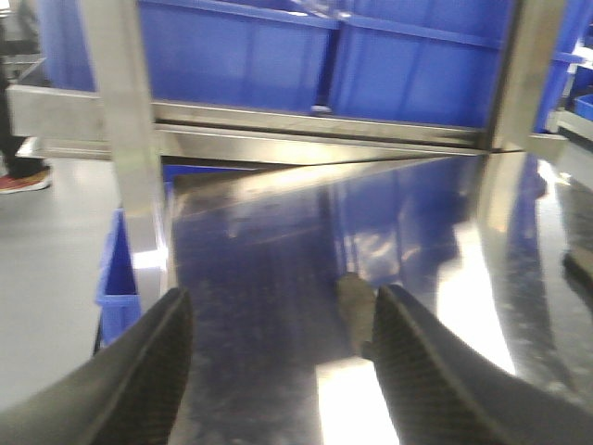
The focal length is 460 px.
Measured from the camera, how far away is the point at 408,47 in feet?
2.58

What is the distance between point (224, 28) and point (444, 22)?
1.213 feet

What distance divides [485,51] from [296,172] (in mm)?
414

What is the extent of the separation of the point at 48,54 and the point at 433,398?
788 mm

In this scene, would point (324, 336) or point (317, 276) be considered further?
point (317, 276)

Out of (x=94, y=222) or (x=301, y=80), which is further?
(x=94, y=222)

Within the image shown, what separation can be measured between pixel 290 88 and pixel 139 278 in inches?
16.64

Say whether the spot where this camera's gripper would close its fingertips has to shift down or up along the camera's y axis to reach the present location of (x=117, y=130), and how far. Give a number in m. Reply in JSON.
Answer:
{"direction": "up", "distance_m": 0.131}

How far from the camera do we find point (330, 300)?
45.0 cm

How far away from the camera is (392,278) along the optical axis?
19.00 inches

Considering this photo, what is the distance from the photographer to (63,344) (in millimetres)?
1449

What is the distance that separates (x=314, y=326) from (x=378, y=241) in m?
0.17

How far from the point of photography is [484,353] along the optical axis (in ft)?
1.30

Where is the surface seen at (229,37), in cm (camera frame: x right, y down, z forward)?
(-9.4, -27.2, 75.8)

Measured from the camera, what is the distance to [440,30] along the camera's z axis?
782 mm

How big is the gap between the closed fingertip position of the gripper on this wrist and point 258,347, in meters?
0.29

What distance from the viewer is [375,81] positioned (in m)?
0.81

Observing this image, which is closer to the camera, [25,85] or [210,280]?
[210,280]

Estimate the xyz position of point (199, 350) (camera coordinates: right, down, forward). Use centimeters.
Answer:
(-7.3, 12.7, 39.0)

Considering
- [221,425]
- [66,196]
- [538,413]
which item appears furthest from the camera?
[66,196]

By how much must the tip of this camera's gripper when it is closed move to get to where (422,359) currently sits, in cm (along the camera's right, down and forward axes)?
(2.6, 0.0, -3.2)

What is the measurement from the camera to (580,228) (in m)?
0.59

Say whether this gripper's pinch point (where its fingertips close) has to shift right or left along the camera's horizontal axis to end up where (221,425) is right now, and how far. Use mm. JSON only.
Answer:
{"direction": "left", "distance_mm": 46}

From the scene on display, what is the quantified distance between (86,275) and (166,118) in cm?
120.9

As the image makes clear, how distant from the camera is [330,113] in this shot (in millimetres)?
842

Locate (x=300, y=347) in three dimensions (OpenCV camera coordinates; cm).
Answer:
(1.3, 12.5, 39.5)

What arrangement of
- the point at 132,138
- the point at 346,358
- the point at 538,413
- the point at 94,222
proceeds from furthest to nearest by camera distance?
the point at 94,222 > the point at 132,138 > the point at 346,358 > the point at 538,413
